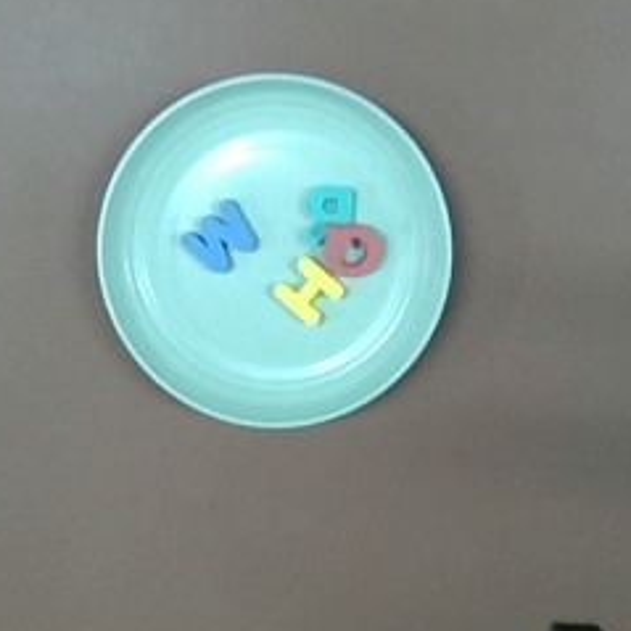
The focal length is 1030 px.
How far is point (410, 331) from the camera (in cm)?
58.6
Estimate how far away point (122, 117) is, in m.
0.591
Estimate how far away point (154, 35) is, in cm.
58.4
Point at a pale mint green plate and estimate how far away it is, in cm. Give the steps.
Position in the image: (254, 143)
Edges: (99, 250), (450, 250)
Span in pixels = 450 - 99 = 351 px
True span ~ 19.8 cm
Distance from the camera = focal length * true span / span in pixels = 1030 * 19.8 / 351 = 58.1 cm
